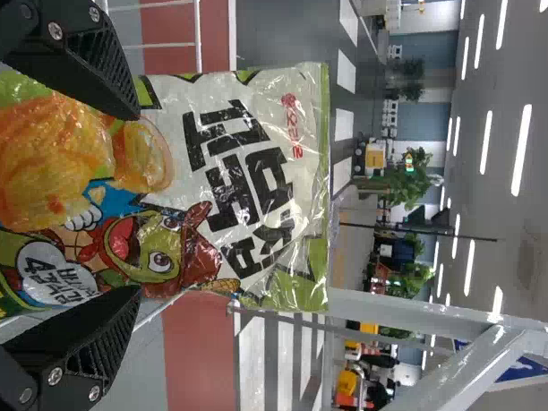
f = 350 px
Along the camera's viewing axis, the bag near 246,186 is 18.1 centimeters out.
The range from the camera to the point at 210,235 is 17.8 centimeters.
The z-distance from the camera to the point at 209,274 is 17.8 centimeters.
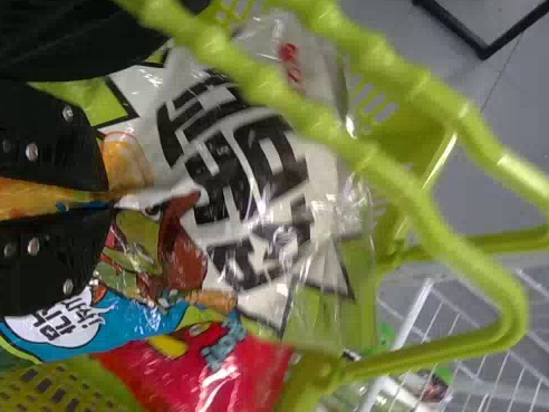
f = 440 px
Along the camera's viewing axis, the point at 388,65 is 13.3 centimeters out.
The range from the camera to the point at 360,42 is 13.2 centimeters.
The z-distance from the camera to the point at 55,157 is 13.3 centimeters.
